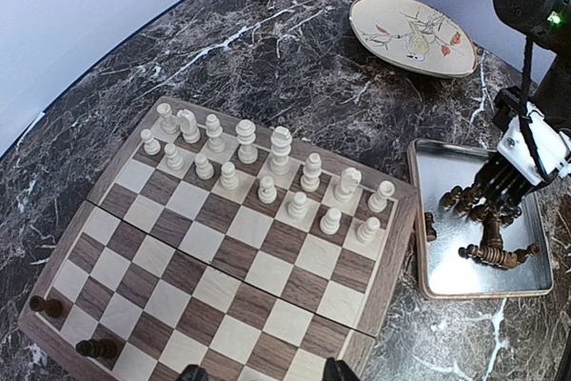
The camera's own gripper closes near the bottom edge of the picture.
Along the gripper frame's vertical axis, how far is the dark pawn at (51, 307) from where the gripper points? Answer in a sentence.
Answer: The gripper's vertical error to the dark pawn at (51, 307), expressed in its own frame, is 8.7 centimetres down.
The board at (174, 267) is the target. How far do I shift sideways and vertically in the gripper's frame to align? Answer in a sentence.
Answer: To center the board at (174, 267) on the tool axis, the gripper moves 7.2 centimetres left and 6.5 centimetres down.
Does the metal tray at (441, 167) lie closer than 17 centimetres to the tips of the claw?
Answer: Nope.
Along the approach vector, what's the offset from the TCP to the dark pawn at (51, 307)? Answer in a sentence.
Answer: The forward offset of the dark pawn at (51, 307) from the gripper's fingertips along the approach axis is 11.3 centimetres.
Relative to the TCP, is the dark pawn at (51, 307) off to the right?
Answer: Nope.
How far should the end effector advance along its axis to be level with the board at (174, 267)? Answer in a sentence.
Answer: The gripper's remaining advance to be level with the board at (174, 267) is 15.3 centimetres.
